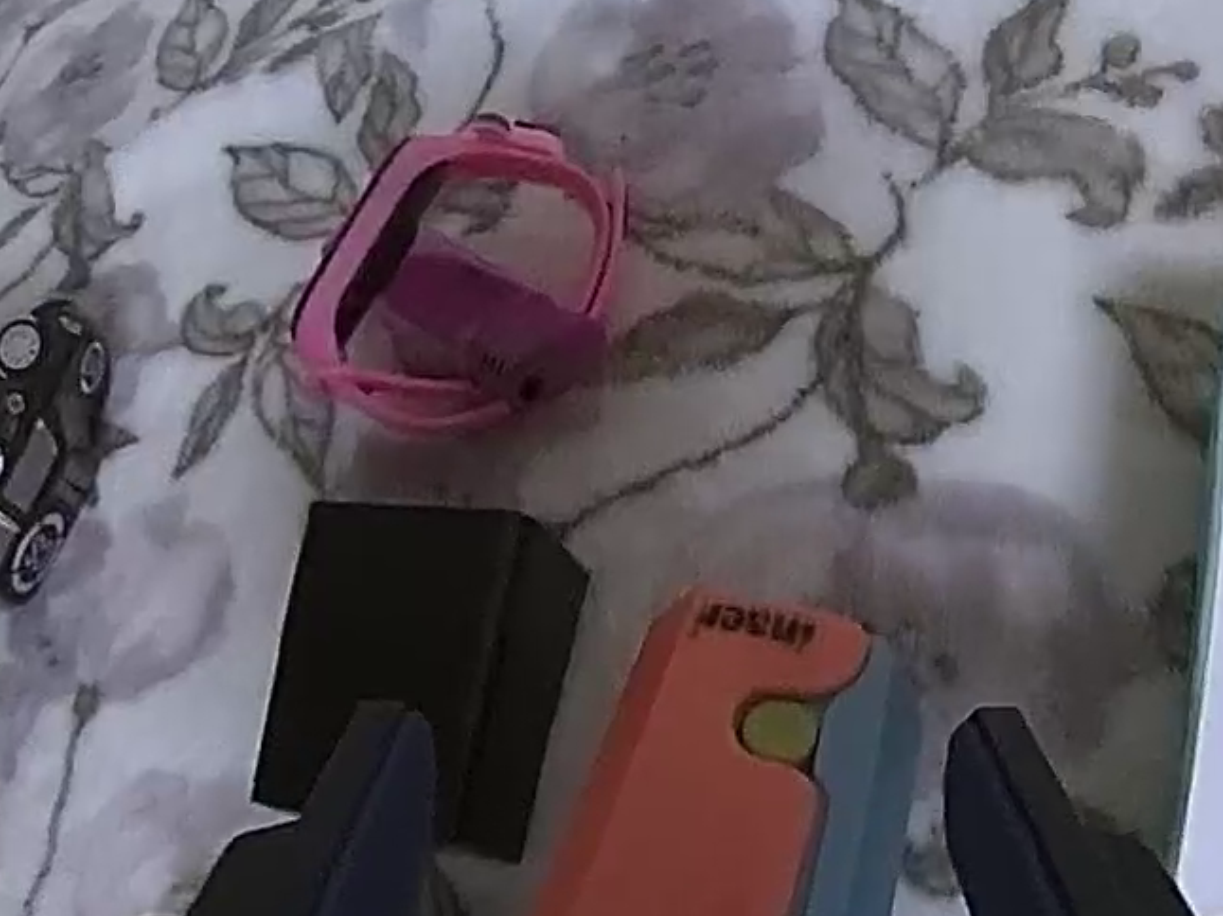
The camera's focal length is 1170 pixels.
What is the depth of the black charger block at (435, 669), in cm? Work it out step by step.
Actual size ~ 4.5 cm
Edge pixels: (282, 633), (558, 698)
Size in pixels = sqrt((558 - 282)**2 + (698 - 633)**2) = 284 px
Distance from the camera = focal length * actual size / size in pixels = 1170 * 4.5 / 284 = 18.5 cm
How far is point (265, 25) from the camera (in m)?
0.31
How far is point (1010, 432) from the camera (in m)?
0.19
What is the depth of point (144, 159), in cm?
28.4
